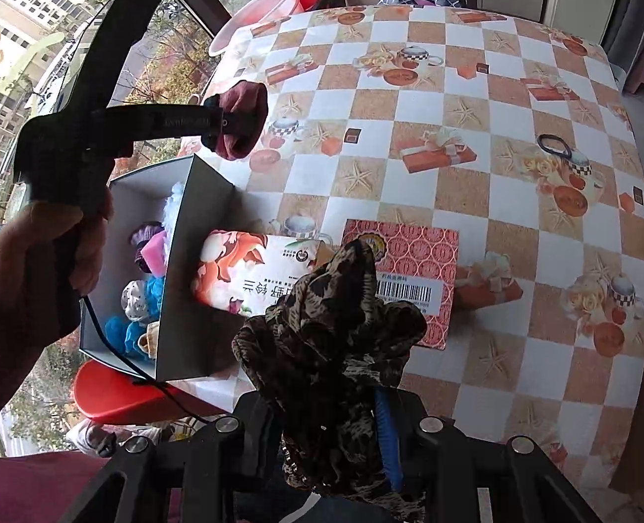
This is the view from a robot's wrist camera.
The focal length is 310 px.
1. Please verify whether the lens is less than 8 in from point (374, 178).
no
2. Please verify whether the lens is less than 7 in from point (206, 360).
no
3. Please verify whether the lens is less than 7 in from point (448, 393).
no
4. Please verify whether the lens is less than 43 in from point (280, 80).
yes
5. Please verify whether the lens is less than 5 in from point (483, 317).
no
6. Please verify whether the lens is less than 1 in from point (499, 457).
no
